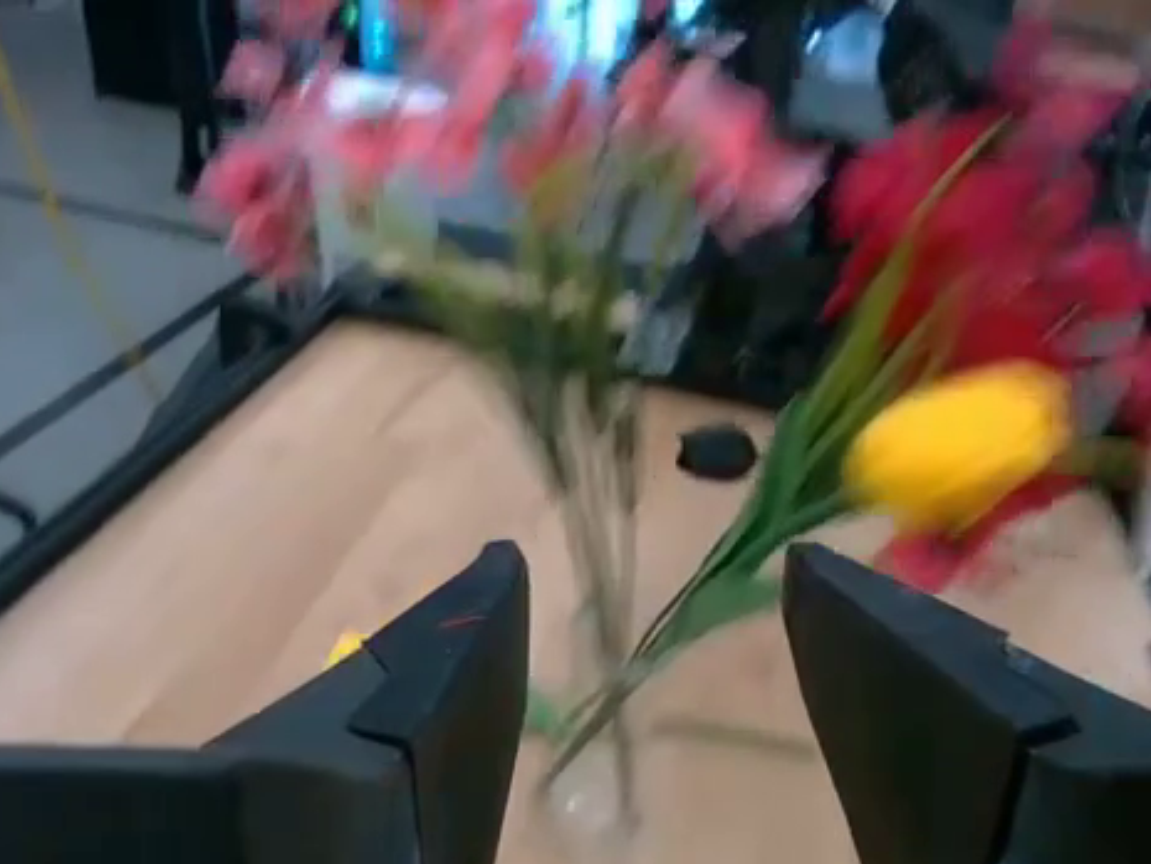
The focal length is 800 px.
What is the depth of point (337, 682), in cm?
6.8
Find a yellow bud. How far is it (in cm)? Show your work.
Position in the image: (969, 434)
Endpoints: (922, 387), (1003, 496)
Size in the image = sqrt((1003 - 922)^2 + (496 - 387)^2) = 136 px
Physical size: about 3.2 cm
Distance from the camera = focal length * physical size / size in the image = 800 * 3.2 / 136 = 18.8 cm
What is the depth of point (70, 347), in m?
2.19
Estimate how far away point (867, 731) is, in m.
0.08
